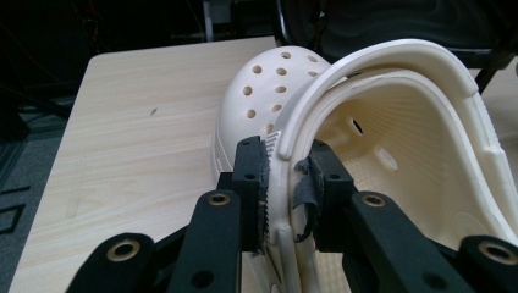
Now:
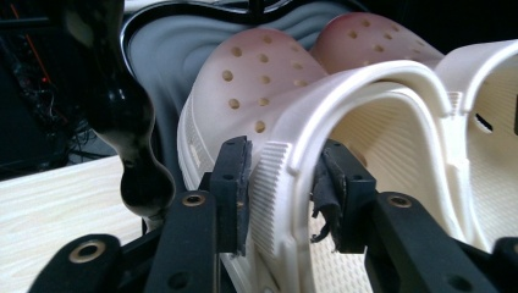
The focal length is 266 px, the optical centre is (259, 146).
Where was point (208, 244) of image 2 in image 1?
on the gripper
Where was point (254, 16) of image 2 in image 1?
out of view
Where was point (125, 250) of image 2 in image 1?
on the gripper
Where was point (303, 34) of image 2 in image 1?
out of view
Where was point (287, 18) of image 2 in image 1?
out of view
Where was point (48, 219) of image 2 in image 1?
[158, 74]
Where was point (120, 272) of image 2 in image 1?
on the gripper
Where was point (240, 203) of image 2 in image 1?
on the gripper
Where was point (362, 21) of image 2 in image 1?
out of view
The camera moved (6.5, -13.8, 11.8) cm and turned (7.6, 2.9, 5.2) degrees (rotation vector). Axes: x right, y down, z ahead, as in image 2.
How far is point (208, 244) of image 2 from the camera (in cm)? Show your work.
Same point in image 1: it moves with the camera, so can't triangulate
Depth ≈ 5.7 cm
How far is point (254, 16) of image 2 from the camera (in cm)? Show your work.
Same point in image 1: out of view, so can't triangulate
Depth ≈ 28.0 cm
